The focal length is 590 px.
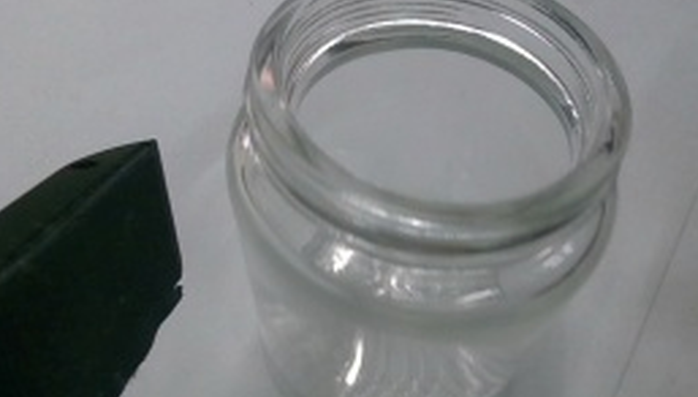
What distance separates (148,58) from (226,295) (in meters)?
0.109

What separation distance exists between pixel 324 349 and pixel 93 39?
0.520ft

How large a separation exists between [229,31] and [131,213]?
0.188 meters

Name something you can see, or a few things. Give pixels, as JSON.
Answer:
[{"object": "glass jar", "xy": [427, 205]}]

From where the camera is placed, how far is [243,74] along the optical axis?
0.240 meters

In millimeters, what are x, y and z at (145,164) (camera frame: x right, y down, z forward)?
(-27, -4, 85)

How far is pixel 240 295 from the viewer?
0.183 metres

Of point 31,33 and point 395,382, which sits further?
point 31,33

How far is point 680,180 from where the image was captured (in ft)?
0.716

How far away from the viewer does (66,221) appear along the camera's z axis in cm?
7.1

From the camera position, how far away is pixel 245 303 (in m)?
0.182

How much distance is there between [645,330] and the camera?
0.179 m

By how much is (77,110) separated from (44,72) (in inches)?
0.95

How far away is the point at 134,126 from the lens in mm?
221

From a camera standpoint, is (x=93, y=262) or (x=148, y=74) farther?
(x=148, y=74)

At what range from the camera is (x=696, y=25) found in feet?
0.919

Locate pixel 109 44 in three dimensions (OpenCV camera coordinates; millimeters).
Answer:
(-91, -59, 246)

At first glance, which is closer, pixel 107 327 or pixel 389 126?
pixel 107 327
